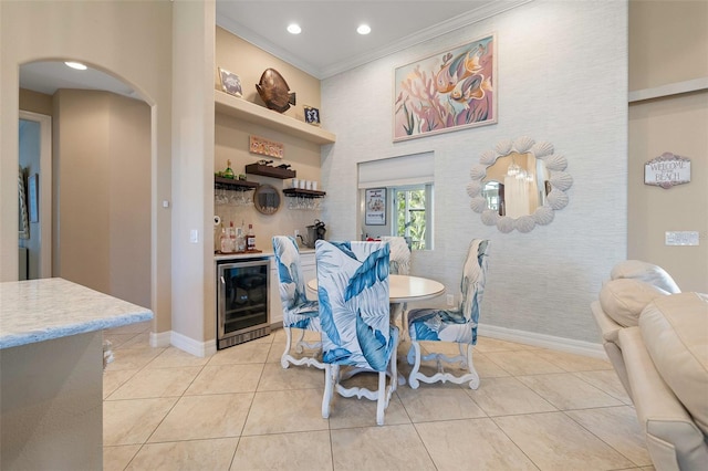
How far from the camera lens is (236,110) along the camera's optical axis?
11.2 ft

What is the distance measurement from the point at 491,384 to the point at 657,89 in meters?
3.11

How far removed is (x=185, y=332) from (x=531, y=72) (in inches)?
173

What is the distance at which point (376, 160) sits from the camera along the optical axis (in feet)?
14.0

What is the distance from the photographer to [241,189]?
12.1 ft

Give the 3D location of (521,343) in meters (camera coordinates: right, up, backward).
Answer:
(1.75, -1.13, -3.17)

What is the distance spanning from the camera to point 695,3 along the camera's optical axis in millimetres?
2734

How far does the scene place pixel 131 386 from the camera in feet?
7.35

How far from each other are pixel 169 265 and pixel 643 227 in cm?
471

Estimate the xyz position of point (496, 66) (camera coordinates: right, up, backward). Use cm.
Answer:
(156, 186, -334)

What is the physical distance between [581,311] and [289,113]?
13.8ft

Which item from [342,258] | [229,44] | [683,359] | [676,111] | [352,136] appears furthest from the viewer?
[352,136]

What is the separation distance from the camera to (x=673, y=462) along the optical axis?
2.33ft

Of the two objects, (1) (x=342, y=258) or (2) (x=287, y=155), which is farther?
(2) (x=287, y=155)

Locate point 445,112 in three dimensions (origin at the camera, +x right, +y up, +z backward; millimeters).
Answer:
(1104, 1492, -3670)

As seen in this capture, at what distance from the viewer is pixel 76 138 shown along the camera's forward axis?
12.7ft

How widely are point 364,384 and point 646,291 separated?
5.98ft

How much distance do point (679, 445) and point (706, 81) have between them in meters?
3.55

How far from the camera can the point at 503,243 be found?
330 centimetres

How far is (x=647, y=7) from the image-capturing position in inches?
114

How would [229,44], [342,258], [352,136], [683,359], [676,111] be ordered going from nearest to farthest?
[683,359] → [342,258] → [676,111] → [229,44] → [352,136]

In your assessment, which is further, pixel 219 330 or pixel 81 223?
pixel 81 223

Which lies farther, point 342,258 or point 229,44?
point 229,44
